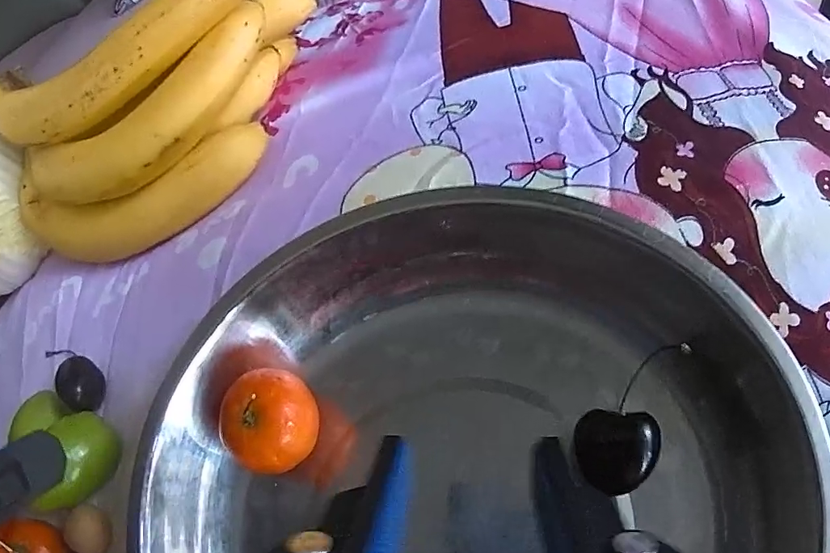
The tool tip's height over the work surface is 32 millimeters.
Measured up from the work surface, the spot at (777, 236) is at 0 millimeters.
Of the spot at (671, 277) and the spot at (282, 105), the spot at (671, 277) is higher.
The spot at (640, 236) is 26 millimeters above the work surface.
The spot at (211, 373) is 20 millimeters above the work surface.
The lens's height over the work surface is 162 millimeters.
